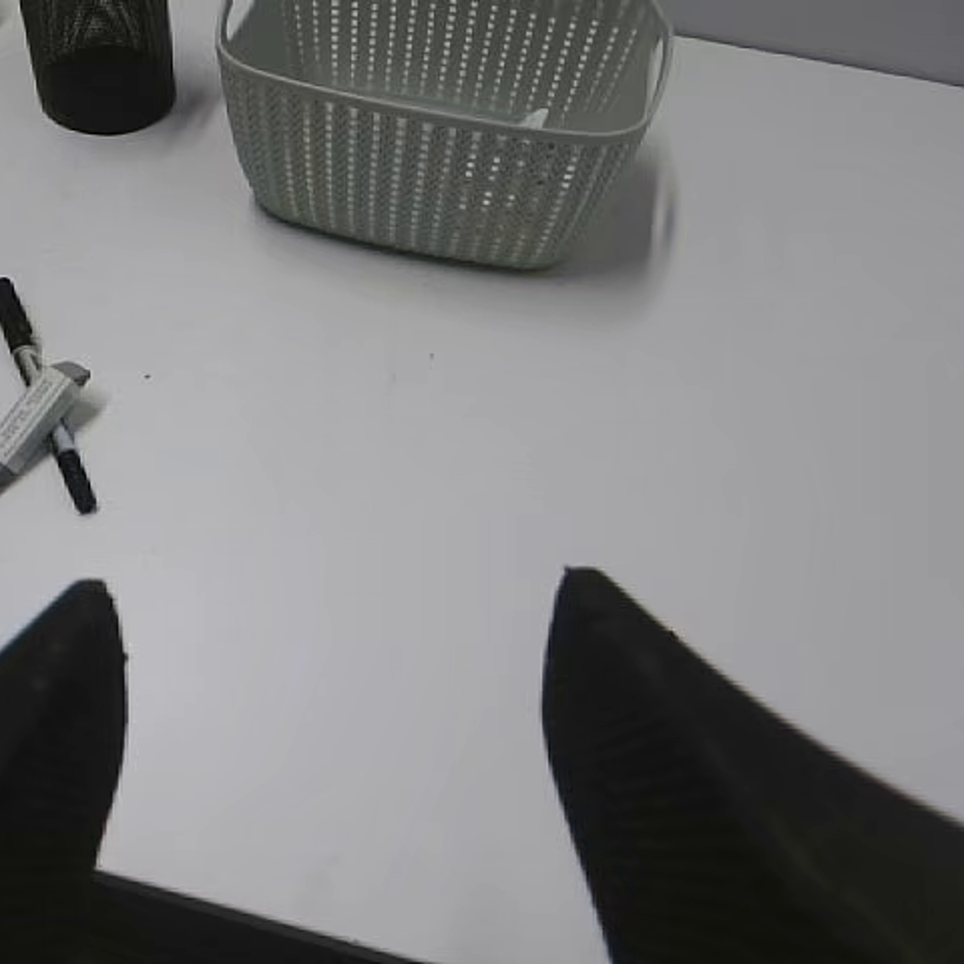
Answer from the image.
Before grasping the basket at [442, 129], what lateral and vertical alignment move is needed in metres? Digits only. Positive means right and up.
0.049, 0.021
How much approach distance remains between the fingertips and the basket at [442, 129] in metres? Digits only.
0.338
